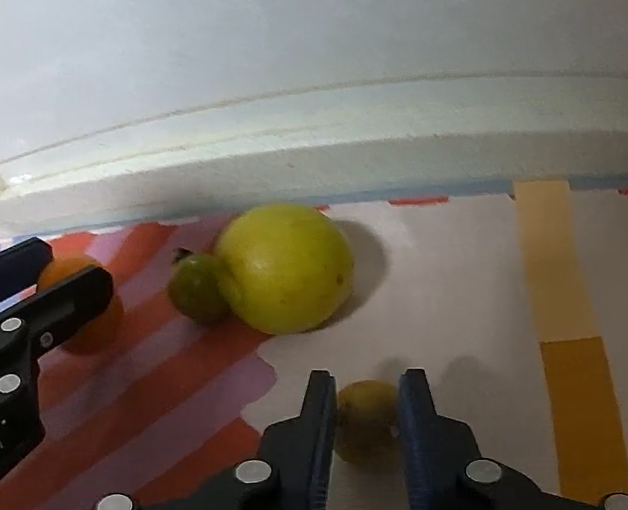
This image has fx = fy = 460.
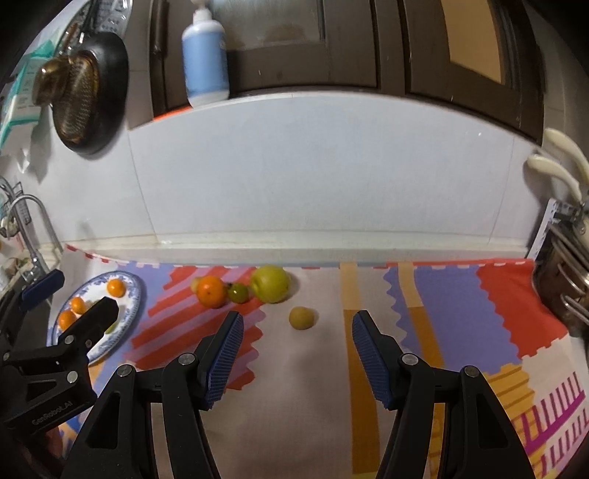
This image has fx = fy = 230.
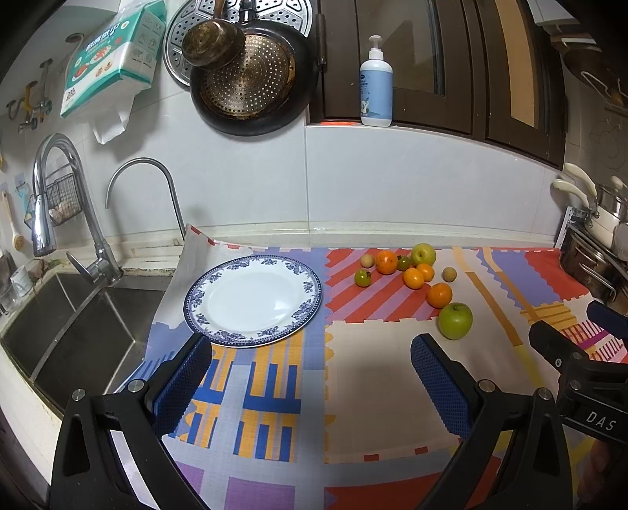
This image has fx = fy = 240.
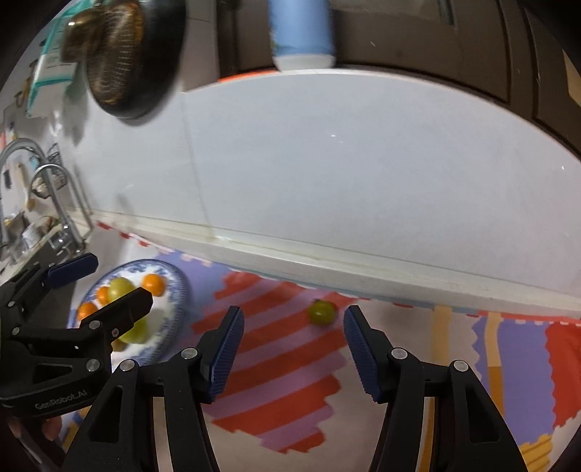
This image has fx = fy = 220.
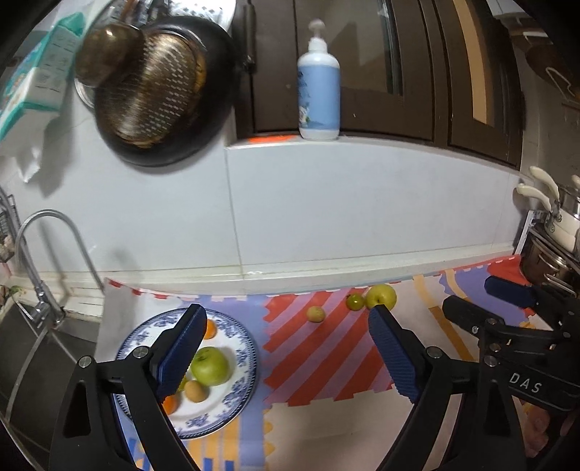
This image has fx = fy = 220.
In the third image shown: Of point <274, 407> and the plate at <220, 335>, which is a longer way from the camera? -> the plate at <220, 335>
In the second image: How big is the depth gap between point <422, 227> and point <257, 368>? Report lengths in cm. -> 8.3 centimeters
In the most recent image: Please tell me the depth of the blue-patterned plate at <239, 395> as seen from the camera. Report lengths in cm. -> 20.8 centimeters
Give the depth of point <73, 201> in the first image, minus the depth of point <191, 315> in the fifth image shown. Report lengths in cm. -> 15.0 centimeters
